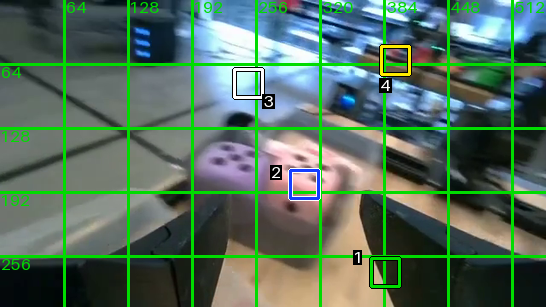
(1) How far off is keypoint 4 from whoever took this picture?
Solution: approx. 5.7 ft
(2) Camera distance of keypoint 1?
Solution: approx. 0.3 ft
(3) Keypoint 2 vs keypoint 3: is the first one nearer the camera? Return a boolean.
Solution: true
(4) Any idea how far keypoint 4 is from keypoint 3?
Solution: approx. 6.6 ft
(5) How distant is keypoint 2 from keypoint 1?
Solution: approx. 0.8 ft
